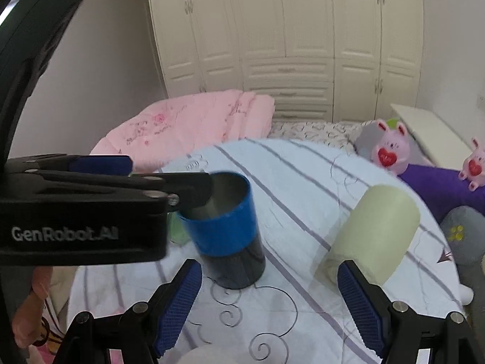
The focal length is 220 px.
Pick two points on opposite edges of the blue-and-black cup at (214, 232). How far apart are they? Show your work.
Real size: about 5.6 cm
Edges: (191, 238), (257, 224)
Size in the image = sqrt((257 - 191)^2 + (238 - 224)^2) = 67 px
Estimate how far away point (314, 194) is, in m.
0.316
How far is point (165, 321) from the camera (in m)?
0.070
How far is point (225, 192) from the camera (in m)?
0.195
